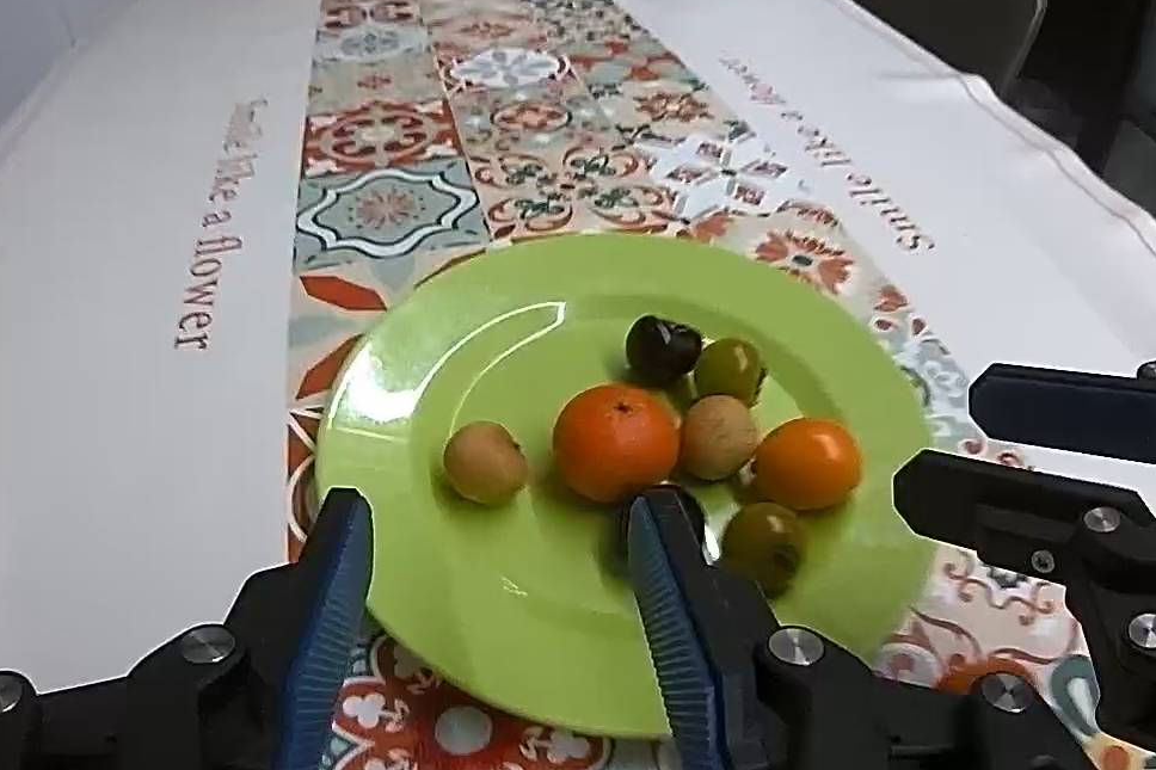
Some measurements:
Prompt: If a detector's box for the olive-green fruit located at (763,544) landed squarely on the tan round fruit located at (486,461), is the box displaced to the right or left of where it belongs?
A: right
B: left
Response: B: left

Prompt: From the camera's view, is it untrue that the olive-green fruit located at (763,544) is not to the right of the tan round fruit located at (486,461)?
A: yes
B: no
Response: A: yes

